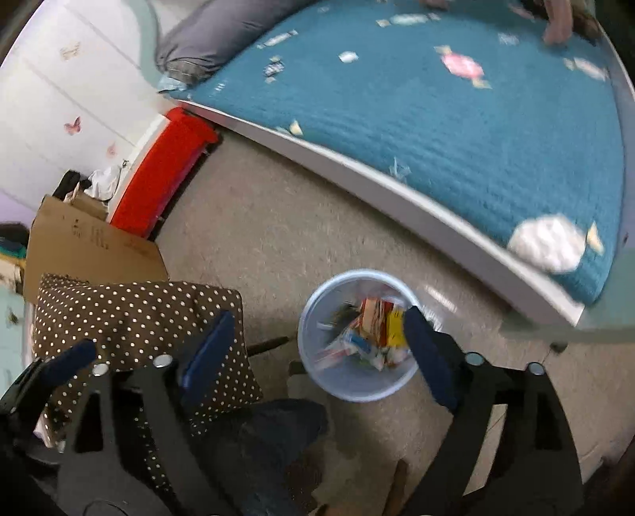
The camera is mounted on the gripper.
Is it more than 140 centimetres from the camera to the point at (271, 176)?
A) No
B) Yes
A
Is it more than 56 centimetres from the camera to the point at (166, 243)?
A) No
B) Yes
B
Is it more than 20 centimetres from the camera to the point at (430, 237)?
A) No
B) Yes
B
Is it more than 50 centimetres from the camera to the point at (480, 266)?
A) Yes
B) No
B
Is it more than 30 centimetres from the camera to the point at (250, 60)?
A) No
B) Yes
B
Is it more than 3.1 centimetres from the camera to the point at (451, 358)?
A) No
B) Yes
B
